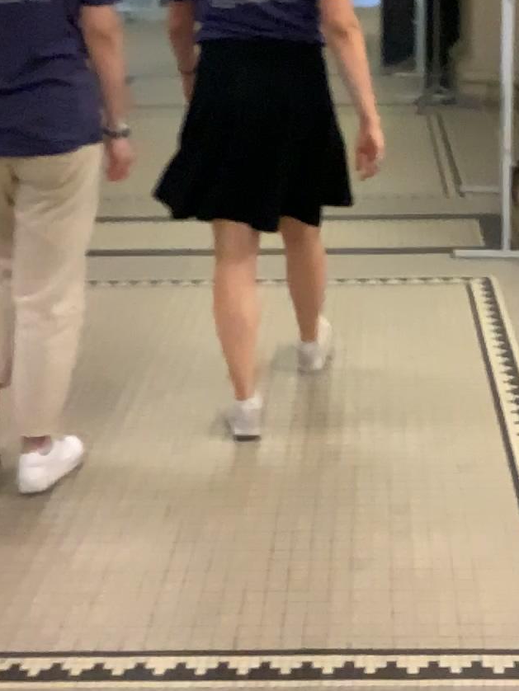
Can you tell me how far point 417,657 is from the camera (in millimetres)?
2585

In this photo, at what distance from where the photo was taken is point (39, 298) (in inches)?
133

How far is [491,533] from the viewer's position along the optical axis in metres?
3.05

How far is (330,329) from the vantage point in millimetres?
4500

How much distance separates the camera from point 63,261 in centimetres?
339

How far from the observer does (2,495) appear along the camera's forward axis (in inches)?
133

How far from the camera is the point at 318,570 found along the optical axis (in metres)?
2.92

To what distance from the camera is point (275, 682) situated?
2.56 metres

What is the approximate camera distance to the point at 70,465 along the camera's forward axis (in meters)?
3.51
